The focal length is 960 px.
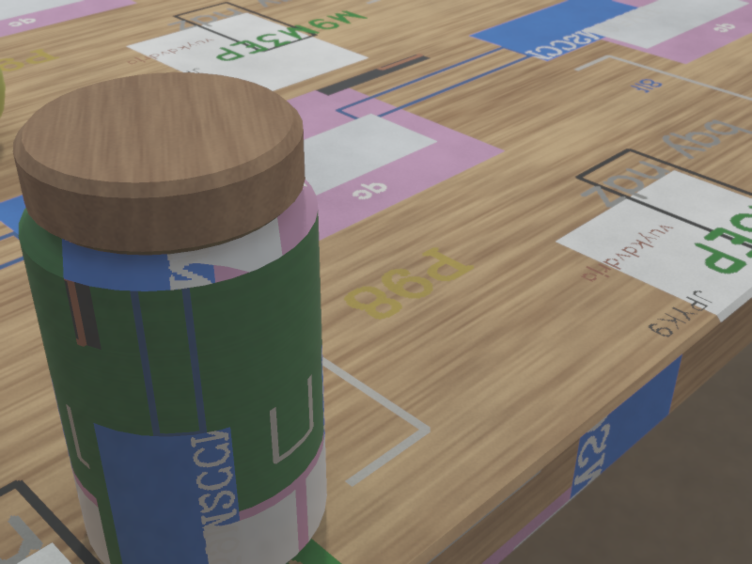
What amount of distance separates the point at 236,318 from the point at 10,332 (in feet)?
0.53

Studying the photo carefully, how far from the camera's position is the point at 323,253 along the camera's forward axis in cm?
36.0

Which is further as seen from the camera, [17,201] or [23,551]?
[17,201]

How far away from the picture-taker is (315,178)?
0.41 meters

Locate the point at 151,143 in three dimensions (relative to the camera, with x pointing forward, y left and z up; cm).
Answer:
(18.3, 4.3, 2.6)

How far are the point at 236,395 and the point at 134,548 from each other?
51 mm

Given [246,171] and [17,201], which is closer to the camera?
[246,171]

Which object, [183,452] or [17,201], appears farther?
[17,201]

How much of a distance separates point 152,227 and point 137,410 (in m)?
0.04

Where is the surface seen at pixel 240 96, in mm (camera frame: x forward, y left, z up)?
(202, 28, 39)

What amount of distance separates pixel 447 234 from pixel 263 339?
18.9 centimetres

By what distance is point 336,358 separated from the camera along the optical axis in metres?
0.31

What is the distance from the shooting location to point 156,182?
0.556 feet

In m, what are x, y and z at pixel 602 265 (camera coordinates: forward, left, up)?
(0.355, -0.083, 0.006)

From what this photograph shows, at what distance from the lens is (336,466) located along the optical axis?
0.875 ft

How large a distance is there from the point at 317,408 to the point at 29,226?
0.246 feet

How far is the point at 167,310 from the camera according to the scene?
0.18m

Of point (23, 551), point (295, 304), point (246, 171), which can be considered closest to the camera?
point (246, 171)

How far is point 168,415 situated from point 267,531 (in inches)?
1.74

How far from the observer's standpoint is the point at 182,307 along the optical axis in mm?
179

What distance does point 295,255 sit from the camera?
0.19 m

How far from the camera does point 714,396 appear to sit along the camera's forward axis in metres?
1.31

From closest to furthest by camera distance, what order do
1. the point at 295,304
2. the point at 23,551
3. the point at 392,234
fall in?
the point at 295,304 < the point at 23,551 < the point at 392,234
